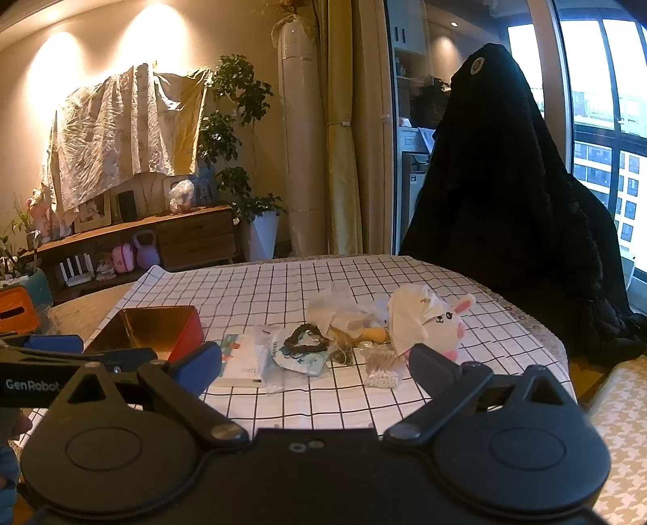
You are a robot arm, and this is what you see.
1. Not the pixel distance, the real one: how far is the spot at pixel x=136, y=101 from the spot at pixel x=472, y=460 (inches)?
87.7
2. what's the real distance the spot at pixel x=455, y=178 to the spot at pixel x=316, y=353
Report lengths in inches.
27.6
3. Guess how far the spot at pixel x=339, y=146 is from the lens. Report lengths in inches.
67.2
